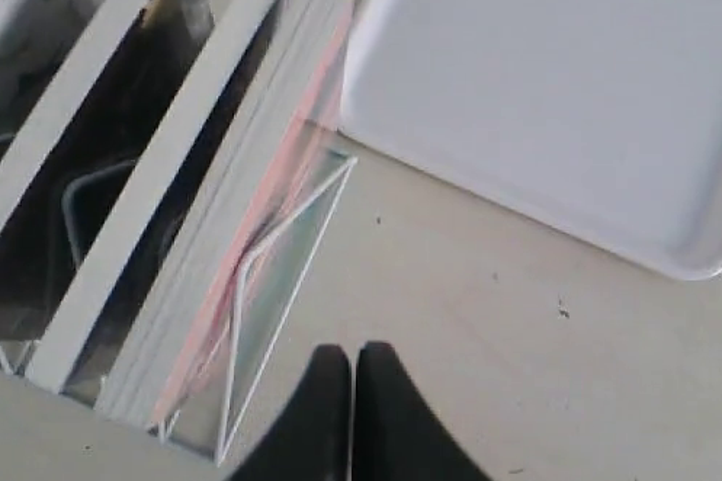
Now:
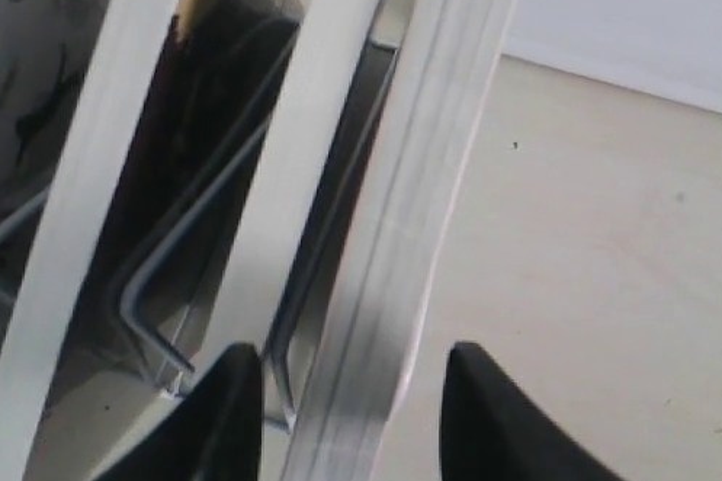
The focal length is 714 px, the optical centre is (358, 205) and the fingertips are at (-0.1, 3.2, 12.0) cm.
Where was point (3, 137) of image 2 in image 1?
[10, 80]
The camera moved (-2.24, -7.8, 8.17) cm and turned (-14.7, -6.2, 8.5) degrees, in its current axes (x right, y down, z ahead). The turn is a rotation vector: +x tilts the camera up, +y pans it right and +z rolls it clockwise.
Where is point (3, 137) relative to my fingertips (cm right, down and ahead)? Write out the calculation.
In image 1: (10, 80)
Lens distortion: small
Without the rotation = (10, 80) rotated by (14.7, 6.2, -8.5) degrees = (52, -60)
Parallax in y = -60 − 137 = -197 px
Pixels from centre = -60 − 205 = -265 px
Depth = (focal length × move down − pixels from centre × move ahead) ÷ parallax = (714 × (-7.8) − (-265) × 8.17) ÷ (-197) = (-5569.2 − (-2165.05)) ÷ (-197) = -3404.15 ÷ (-197) = 17.3 cm
Right of the camera = (x − centre x) × depth ÷ focal length = (3 − 358) × 17.3 ÷ 714 = -8.6 cm
Down from the camera = (y − centre y) × depth ÷ focal length = (137 − 205) × 17.3 ÷ 714 = -1.6 cm
From the fingertips = (right, down, depth) − fingertips = (-8.6, -1.6, 17.3) − (-0.1, 3.2, 12.0) = (-8.5, -4.8, 5.3) cm
Between the fingers? no
